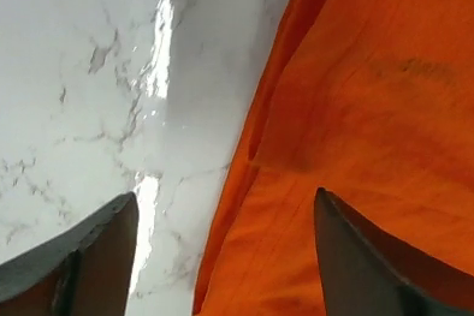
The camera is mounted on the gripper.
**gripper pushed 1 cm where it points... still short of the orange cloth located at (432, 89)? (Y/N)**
Y.

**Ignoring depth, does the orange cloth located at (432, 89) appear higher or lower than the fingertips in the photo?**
Higher.

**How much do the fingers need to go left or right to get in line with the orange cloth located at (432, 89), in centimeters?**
Right: 6.8 cm.

